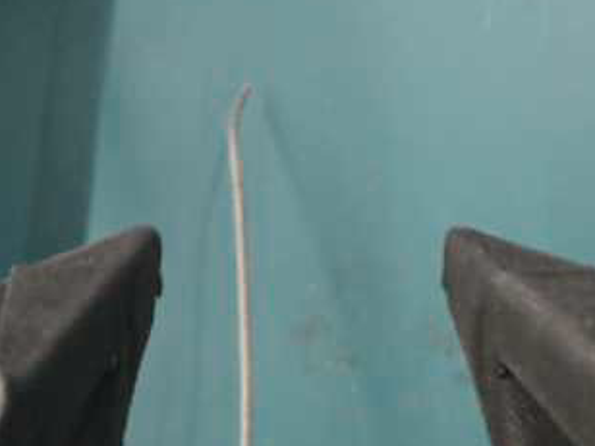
* **the point at (412,151) camera depth (mm):** 305
* **distance the point at (412,151) to the point at (49,172) (mm):** 88
* **depth at the point at (114,151) (mm):** 304
* **the point at (49,172) camera depth (mm):** 301
* **distance camera to the point at (398,300) (mm):** 290
